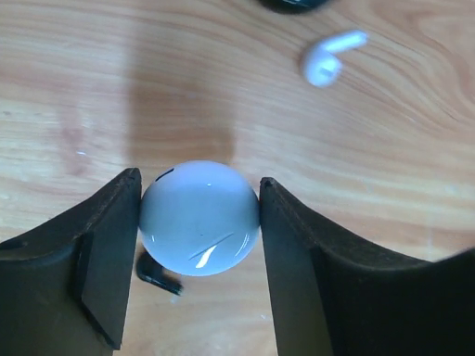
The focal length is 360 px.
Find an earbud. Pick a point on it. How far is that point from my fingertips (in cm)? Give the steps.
Where the fingertips would meet: at (199, 181), depth ~ 14.9 cm
Earbud: at (320, 66), depth ~ 16.2 cm
Ahead = object depth - fingertip depth = 16.2 - 14.9 = 1.3 cm
Right of the fingertips ~ 5.4 cm
Down from the fingertips ~ -5.0 cm
Straight-line distance = sqrt(ahead**2 + right**2 + down**2) = sqrt(1.3**2 + 5.4**2 + (-5.0)**2) = 7.5 cm
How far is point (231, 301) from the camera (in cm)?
20.5
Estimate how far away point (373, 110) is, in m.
0.180
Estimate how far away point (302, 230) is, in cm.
8.9
